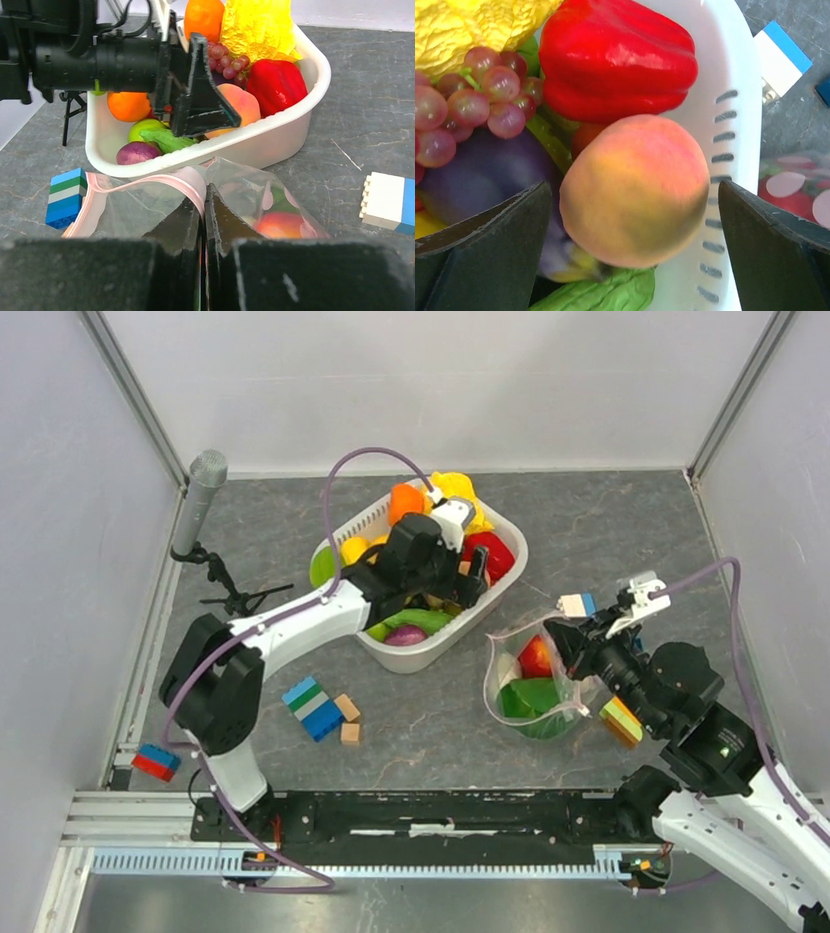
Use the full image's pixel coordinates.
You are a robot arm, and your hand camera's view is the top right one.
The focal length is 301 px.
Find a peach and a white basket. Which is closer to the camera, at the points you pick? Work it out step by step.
Peach: at (637, 185), depth ≈ 12.9 cm
White basket: at (741, 86), depth ≈ 16.2 cm
Comparison: 12.9 < 16.2
Answer: peach
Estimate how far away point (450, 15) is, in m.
0.131
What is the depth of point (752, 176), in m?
0.155
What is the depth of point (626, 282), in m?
0.188
